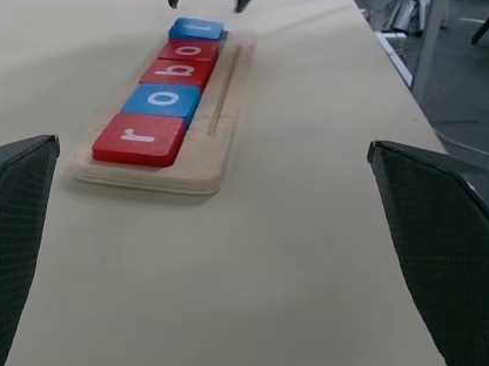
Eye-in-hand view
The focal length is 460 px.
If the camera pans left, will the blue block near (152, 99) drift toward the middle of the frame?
Yes.
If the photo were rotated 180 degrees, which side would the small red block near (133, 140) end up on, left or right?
Right.
